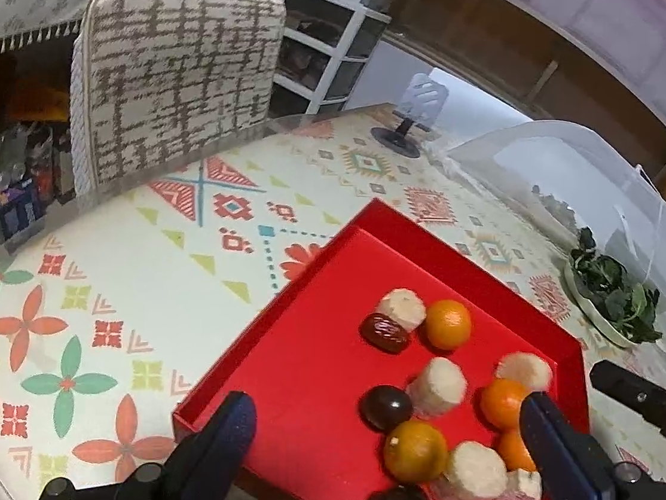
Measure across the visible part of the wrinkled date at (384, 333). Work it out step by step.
Actual size ≈ 3.1 cm
Edges: (363, 319), (405, 347)
Size in the image = sqrt((405 - 363)^2 + (347 - 319)^2) = 50 px
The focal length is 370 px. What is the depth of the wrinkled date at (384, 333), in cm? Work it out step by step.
Distance from the camera = focal length * actual size / size in the image = 370 * 3.1 / 50 = 22.9 cm
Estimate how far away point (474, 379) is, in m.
0.26
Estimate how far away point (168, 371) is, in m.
0.16
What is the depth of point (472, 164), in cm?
53.1
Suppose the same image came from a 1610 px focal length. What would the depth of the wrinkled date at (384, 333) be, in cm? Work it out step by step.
Distance from the camera = focal length * actual size / size in the image = 1610 * 3.1 / 50 = 99.8 cm
